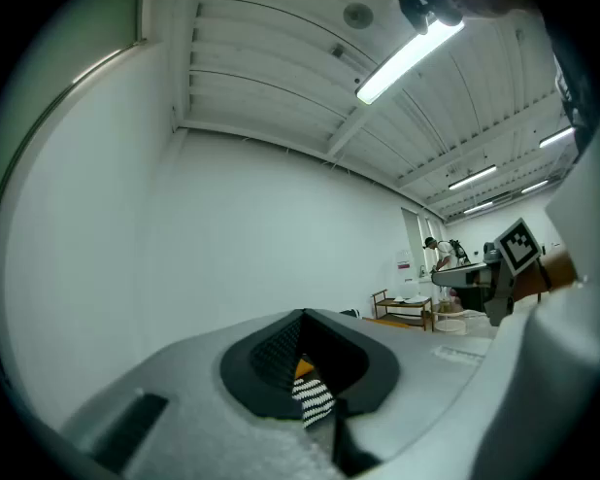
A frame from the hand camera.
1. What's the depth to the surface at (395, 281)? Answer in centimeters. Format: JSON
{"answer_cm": 216.5}
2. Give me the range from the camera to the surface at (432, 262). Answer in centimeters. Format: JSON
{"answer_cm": 328.2}
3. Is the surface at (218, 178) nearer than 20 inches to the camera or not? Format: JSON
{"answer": false}
